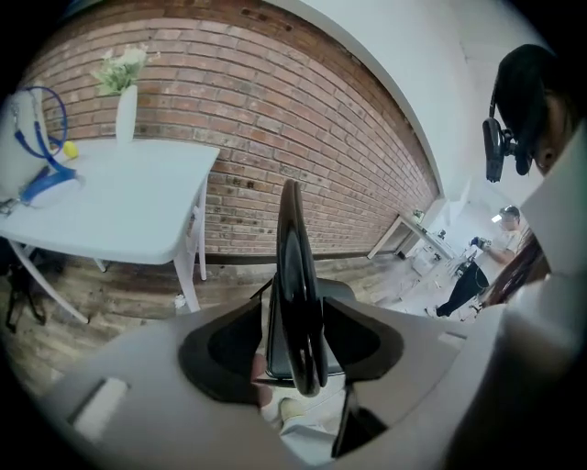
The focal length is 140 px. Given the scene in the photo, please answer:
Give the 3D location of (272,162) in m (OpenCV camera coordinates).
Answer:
(-0.097, -0.335, 0.630)

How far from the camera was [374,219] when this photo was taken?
1304mm

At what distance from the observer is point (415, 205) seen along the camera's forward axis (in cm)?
152.4

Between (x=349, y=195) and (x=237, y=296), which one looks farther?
(x=349, y=195)

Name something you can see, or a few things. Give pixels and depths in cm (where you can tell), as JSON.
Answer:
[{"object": "brick wall", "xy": [275, 119], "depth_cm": 50.5}, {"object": "backrest", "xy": [295, 275]}, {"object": "white table", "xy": [110, 193]}]

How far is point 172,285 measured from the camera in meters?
0.646

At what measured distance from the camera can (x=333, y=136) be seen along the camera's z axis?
63.7 cm

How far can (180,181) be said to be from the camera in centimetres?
18.2

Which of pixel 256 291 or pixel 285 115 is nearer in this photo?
pixel 285 115

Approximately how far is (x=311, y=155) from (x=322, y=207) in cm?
37.3

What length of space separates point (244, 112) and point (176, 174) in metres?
0.457

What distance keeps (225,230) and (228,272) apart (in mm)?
304

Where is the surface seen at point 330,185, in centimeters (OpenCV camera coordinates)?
(24.1, -29.4, 84.5)

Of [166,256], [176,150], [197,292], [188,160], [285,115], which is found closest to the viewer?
[166,256]

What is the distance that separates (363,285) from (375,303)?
8.35 inches

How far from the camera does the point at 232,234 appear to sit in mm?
806

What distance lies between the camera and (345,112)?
565 millimetres

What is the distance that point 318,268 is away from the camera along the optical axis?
1.263 meters
